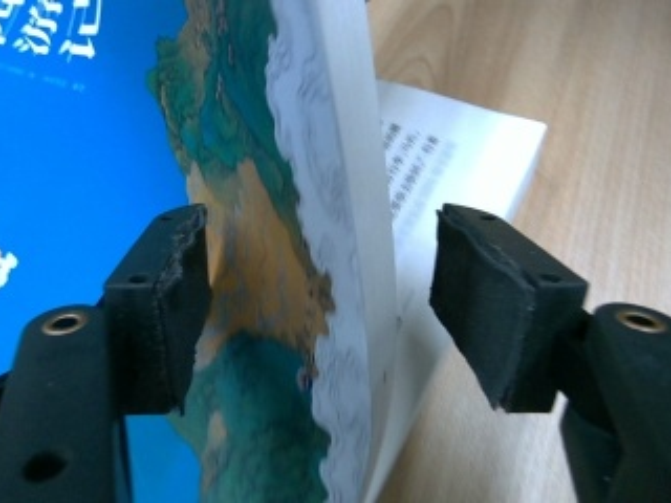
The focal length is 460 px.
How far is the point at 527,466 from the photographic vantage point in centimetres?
12.1

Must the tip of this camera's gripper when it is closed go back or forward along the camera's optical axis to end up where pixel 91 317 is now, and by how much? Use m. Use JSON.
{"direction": "back", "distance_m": 0.044}

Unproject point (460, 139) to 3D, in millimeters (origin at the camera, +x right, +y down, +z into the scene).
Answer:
(45, -41, 170)

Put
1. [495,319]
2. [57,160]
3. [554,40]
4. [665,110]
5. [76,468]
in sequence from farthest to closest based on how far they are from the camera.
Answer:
[554,40] → [665,110] → [57,160] → [495,319] → [76,468]

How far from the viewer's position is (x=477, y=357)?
0.288ft

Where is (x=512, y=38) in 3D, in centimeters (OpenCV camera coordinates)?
(7.4, -9.0, 19.8)

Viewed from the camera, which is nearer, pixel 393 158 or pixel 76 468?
pixel 76 468

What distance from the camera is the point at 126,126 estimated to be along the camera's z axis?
0.145 meters

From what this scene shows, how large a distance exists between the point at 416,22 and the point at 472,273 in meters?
0.164

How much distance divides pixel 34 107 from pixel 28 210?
4.3cm

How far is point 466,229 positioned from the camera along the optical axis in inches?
3.62

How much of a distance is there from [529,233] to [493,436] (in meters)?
0.065

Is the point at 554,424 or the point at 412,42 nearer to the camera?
the point at 554,424

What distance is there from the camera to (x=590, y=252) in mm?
148

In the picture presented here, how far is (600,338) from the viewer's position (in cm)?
6.7

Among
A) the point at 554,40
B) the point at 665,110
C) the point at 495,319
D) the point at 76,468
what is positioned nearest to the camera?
the point at 76,468

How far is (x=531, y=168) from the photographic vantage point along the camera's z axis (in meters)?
0.165

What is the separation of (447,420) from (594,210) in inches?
3.33

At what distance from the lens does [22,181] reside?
14.1cm

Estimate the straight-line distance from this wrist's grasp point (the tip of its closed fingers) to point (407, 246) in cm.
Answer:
4.3

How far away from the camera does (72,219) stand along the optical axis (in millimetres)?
134

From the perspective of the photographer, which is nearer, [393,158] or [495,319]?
[495,319]

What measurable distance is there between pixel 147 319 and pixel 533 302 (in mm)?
61

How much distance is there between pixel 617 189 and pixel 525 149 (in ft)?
0.103

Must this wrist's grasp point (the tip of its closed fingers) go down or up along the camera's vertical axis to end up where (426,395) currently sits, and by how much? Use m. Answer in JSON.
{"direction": "down", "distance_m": 0.034}

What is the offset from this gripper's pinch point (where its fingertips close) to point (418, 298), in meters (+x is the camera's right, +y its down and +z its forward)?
(0.025, 0.008, 0.024)

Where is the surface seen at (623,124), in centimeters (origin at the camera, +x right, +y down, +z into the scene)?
(10.2, -4.5, 17.2)
